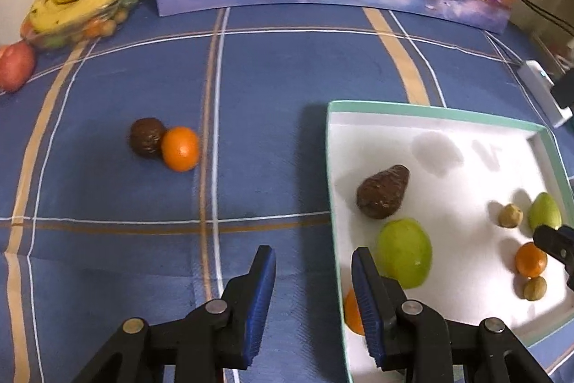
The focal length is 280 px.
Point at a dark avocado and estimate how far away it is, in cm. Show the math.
Location: (381, 196)
Opposite edges: (375, 173), (395, 212)
Apparent span = sqrt((395 - 375)^2 + (212 - 173)^2) = 44 px
True span: about 3.2 cm
Depth = focal length * true span / apparent span = 280 * 3.2 / 44 = 20.4 cm
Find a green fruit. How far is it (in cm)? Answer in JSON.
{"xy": [404, 258], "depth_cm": 17.2}
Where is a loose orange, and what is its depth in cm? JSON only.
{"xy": [180, 149], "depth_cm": 19.7}
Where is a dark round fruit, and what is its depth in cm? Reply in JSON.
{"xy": [148, 136], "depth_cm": 20.1}
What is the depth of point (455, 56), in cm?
33.0
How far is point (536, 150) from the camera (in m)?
0.277
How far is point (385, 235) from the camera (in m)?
0.184
